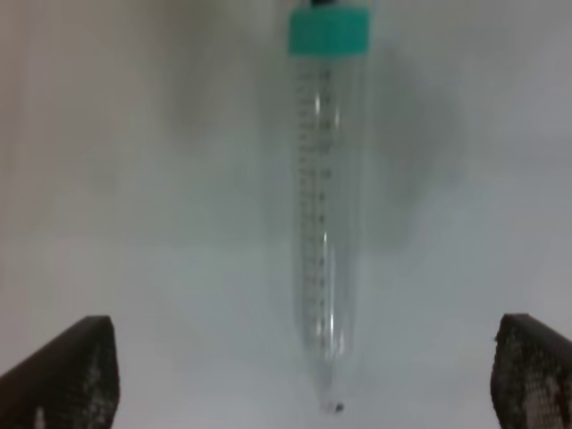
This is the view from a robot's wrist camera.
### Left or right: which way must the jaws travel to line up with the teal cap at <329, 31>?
My answer: right.

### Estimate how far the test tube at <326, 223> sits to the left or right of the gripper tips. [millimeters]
Approximately 11 mm to the right.

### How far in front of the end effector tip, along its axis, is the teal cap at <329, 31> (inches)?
The teal cap at <329, 31> is 2.4 in ahead.

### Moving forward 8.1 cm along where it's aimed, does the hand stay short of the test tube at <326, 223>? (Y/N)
N

